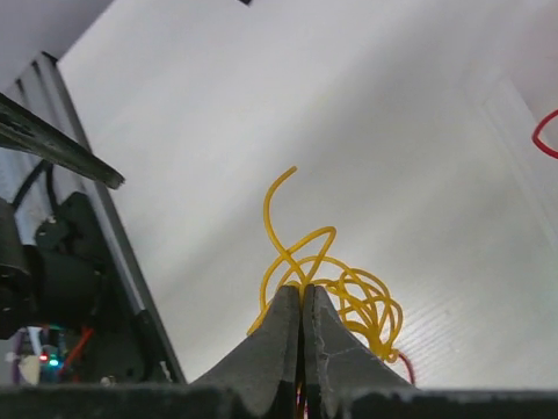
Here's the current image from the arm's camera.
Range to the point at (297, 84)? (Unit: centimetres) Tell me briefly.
Approximately 39.2 centimetres.
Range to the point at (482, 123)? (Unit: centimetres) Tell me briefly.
Approximately 30.8 centimetres.
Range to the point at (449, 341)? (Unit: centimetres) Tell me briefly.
Approximately 28.1 centimetres.
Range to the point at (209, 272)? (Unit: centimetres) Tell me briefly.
Approximately 38.7 centimetres.
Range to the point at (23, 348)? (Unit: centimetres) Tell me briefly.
Approximately 46.5 centimetres.
